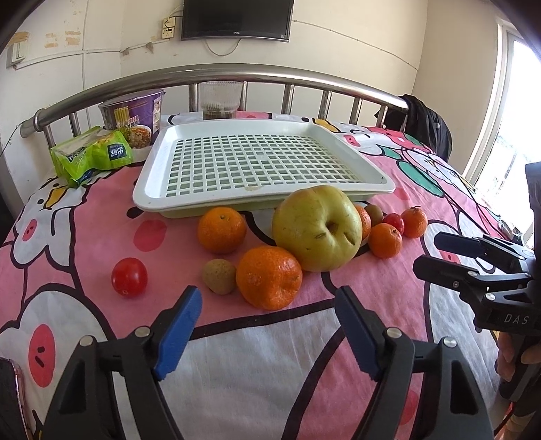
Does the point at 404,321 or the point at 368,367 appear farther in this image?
the point at 404,321

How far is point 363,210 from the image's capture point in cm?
19.6

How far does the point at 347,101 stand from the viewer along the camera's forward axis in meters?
1.608

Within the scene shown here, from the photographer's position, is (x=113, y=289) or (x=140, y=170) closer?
(x=113, y=289)

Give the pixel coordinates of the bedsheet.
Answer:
(253,358)

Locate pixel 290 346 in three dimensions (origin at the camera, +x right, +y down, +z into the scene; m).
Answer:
(0.014, 0.086, 0.127)

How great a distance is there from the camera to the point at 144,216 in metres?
0.201

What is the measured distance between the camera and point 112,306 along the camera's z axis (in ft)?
0.406

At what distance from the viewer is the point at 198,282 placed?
156mm

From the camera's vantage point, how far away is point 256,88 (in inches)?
55.82

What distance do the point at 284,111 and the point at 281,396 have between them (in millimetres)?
692

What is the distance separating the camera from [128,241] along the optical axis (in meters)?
0.174

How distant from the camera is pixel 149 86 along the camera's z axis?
43.9 centimetres

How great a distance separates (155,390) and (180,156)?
30.4 cm

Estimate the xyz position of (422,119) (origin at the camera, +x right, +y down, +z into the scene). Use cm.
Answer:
(62.7, -42.3, 64.7)

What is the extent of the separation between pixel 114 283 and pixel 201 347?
0.257ft

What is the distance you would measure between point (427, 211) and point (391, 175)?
107mm

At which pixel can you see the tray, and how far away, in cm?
[264, 159], 30.4 cm

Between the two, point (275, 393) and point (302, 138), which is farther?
point (302, 138)
